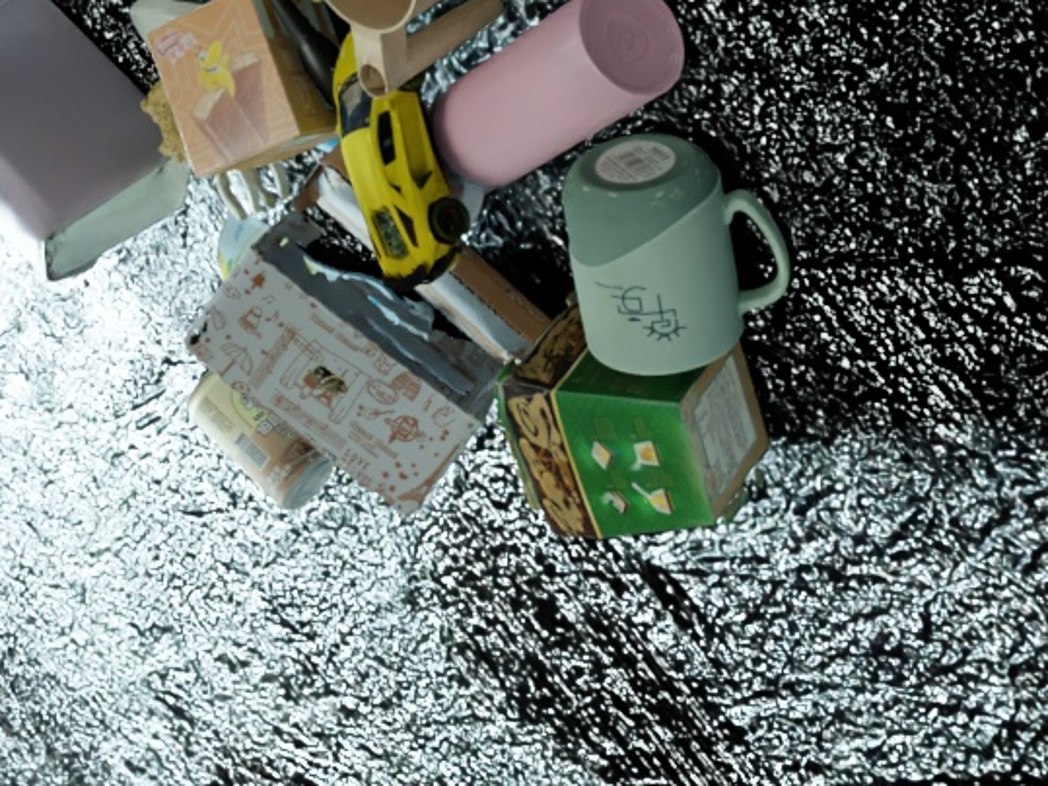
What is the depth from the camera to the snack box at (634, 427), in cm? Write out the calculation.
Opposite edges: (500, 416), (764, 416)
Actual size across the line of sight ~ 14.8 cm
Size in the image = 764 - 500 = 264 px
Focal length ~ 1780 px
Depth = focal length * actual size / size in the image = 1780 * 14.8 / 264 = 99.8 cm
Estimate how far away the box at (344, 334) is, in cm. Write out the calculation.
Opposite edges: (471, 249), (276, 500)
Actual size across the line of sight ~ 19.5 cm
Size in the image = sqrt((471 - 276)**2 + (500 - 249)**2) = 318 px
Depth = focal length * actual size / size in the image = 1780 * 19.5 / 318 = 109.2 cm
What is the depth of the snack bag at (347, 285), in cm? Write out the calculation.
Opposite edges: (250, 242), (431, 346)
Actual size across the line of sight ~ 14.5 cm
Size in the image = sqrt((431 - 250)**2 + (346 - 242)**2) = 209 px
Depth = focal length * actual size / size in the image = 1780 * 14.5 / 209 = 123.5 cm
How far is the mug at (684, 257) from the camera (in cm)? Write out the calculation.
Opposite edges: (660, 133), (660, 376)
Actual size across the line of sight ~ 12.7 cm
Size in the image = 376 - 133 = 243 px
Depth = focal length * actual size / size in the image = 1780 * 12.7 / 243 = 93.0 cm
